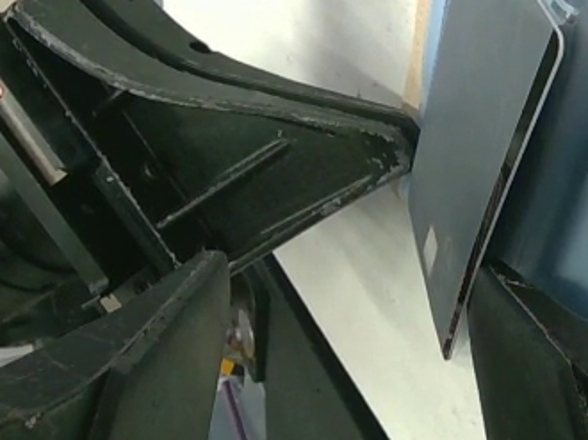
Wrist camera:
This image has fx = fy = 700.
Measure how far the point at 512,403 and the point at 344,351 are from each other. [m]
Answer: 0.195 m.
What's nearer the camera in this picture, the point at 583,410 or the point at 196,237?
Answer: The point at 583,410.
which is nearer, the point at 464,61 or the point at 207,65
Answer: The point at 464,61.
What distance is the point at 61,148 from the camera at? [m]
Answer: 0.207 m.
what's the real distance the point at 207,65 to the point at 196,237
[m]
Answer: 0.053 m.
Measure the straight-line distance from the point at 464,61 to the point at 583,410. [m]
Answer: 0.105 m.
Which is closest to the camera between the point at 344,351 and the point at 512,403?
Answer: The point at 512,403.
